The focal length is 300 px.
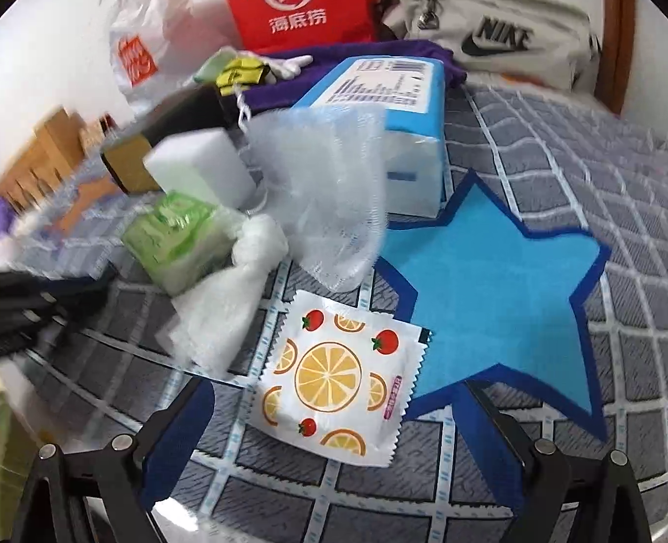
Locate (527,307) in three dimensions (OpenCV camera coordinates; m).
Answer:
(0.089, 0.015, 0.118)

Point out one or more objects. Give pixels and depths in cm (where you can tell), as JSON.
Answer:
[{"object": "green tissue pack", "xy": [175, 237], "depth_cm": 15.1}, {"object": "white cloth", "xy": [229, 296], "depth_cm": 13.5}, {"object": "mesh pouch", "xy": [327, 193]}, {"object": "white sponge", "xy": [199, 169], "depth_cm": 15.3}, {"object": "fruit-print sachet", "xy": [336, 375], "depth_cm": 11.6}]

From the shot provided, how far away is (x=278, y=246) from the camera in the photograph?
14.7cm

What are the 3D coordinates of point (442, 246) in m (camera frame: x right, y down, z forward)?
(0.056, -0.013, 0.150)

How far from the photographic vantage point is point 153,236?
15.4 centimetres

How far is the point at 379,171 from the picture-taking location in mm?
119

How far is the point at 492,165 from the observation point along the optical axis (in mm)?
190

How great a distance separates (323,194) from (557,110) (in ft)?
1.151

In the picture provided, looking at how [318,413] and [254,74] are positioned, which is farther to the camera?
[254,74]

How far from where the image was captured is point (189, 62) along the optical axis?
0.386 metres

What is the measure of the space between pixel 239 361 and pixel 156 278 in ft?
0.214

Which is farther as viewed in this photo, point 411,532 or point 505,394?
point 505,394

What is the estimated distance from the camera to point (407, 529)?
74 mm

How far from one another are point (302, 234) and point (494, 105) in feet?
0.827

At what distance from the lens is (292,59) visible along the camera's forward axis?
395 millimetres

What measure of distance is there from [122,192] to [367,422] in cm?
32.7

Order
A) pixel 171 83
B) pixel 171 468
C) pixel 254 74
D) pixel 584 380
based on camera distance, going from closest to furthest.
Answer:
pixel 171 468
pixel 584 380
pixel 254 74
pixel 171 83

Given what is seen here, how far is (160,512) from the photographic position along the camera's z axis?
8.4 cm
